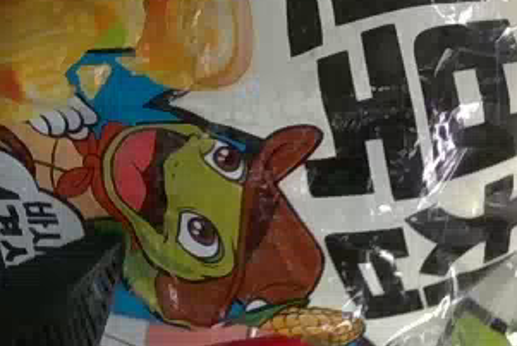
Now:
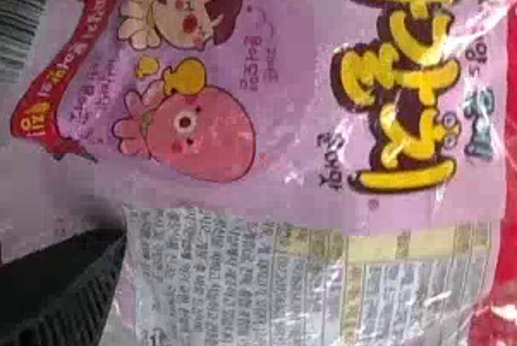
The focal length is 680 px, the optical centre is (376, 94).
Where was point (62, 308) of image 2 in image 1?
on the gripper
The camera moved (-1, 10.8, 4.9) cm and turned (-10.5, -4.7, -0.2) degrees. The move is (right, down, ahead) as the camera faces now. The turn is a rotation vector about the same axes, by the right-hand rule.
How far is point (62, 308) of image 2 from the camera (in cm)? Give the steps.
In image 1: it moves with the camera, so can't triangulate
Depth by eye ≈ 12.9 cm
